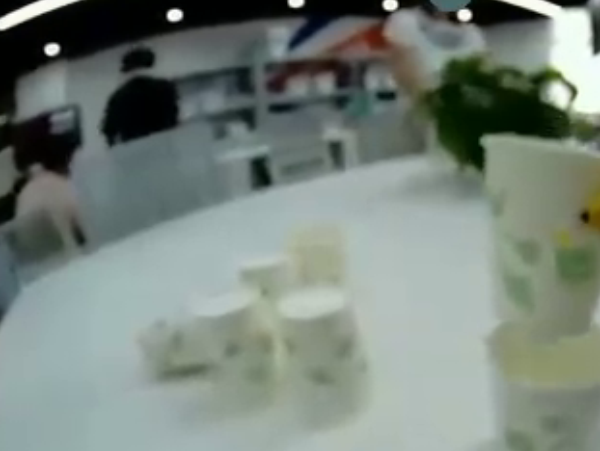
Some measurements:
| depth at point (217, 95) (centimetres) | 514.4 |
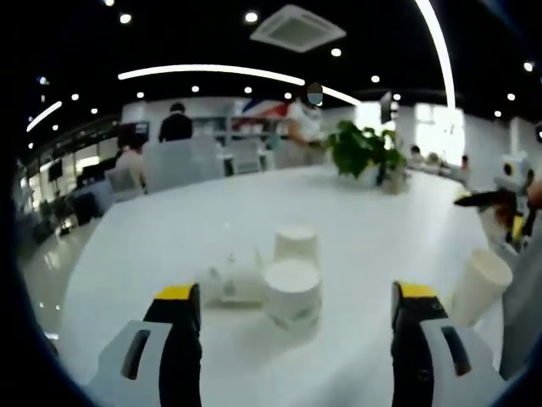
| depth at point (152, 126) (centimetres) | 339.1 |
